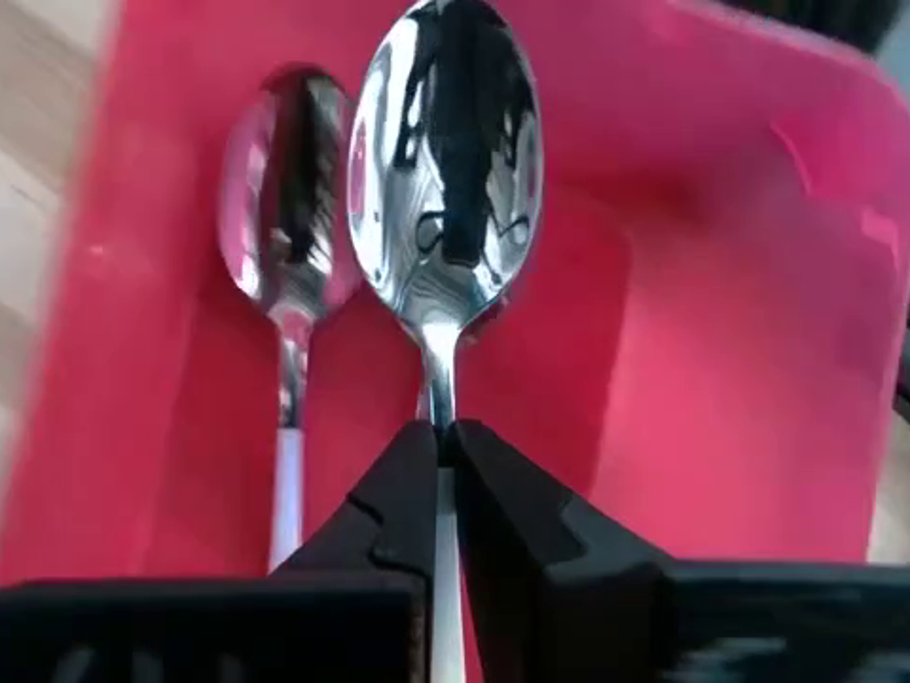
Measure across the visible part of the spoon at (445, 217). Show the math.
Physical size: about 3.3 cm
Opposite edges: (349, 217), (537, 217)
Apparent size = 537 - 349 = 188 px
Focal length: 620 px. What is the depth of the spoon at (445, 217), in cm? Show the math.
Depth = focal length * physical size / apparent size = 620 * 3.3 / 188 = 10.9 cm
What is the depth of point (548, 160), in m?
0.163
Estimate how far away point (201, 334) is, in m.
0.146
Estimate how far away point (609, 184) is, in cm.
16.7
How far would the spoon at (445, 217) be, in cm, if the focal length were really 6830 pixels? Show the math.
Depth = focal length * physical size / apparent size = 6830 * 3.3 / 188 = 119.9 cm
